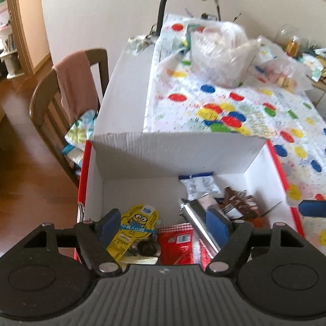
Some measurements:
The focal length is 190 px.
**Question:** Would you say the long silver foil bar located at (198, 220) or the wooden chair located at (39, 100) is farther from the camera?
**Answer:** wooden chair

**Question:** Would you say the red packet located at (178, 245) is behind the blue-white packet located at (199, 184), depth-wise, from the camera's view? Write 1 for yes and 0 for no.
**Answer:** 0

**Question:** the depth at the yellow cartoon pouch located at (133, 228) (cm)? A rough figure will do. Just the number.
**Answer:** 25

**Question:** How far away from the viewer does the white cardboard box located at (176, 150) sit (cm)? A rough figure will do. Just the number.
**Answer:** 28

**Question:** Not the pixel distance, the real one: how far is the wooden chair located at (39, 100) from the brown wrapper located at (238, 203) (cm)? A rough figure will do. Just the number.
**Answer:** 57

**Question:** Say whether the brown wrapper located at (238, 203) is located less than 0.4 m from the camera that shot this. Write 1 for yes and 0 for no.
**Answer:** 1

